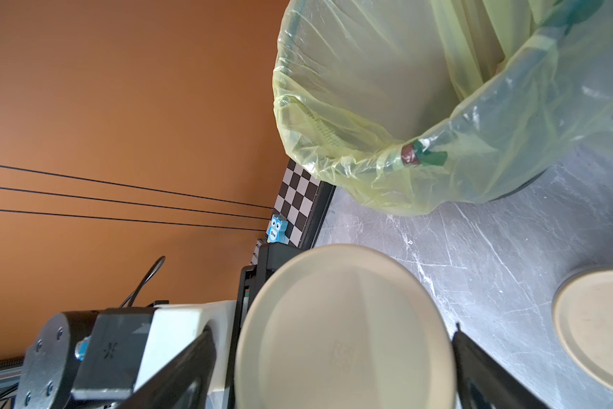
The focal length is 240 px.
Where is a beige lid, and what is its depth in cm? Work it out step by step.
Location: (314, 345)
Endpoints: (240, 336), (448, 336)
Apparent span = 448 - 240 = 208 px
Physical span ~ 7.5 cm
Depth = focal length * physical span / apparent span = 240 * 7.5 / 208 = 8.7 cm
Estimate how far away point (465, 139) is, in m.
0.118
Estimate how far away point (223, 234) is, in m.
0.683
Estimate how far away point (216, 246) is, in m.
0.682
